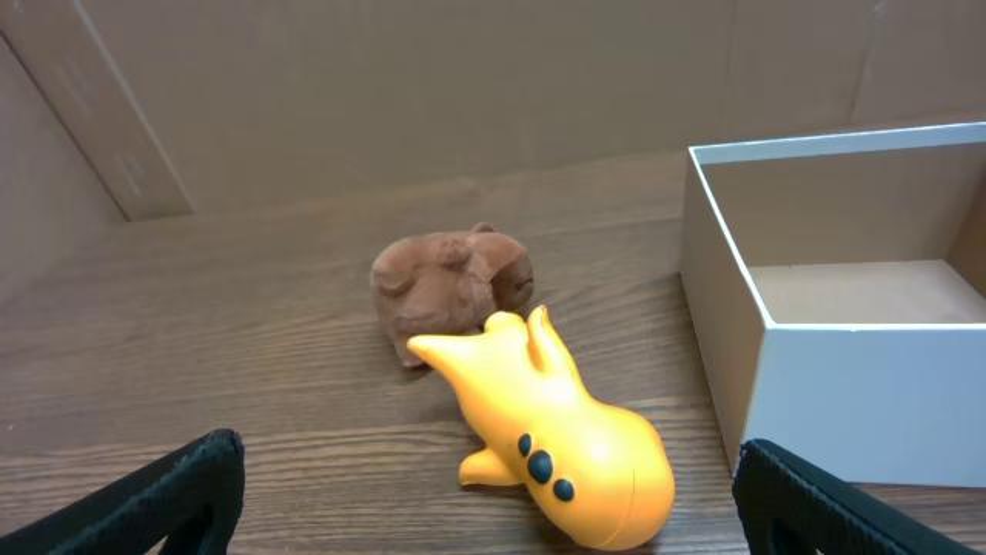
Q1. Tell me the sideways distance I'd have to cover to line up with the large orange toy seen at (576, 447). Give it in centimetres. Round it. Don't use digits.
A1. Three centimetres right

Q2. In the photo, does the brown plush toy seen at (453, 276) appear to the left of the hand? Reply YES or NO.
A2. YES

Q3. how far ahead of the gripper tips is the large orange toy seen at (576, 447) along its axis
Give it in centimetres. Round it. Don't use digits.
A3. Eight centimetres

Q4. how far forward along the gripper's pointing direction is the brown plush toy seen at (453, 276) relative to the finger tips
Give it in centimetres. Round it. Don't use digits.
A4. Twenty-two centimetres

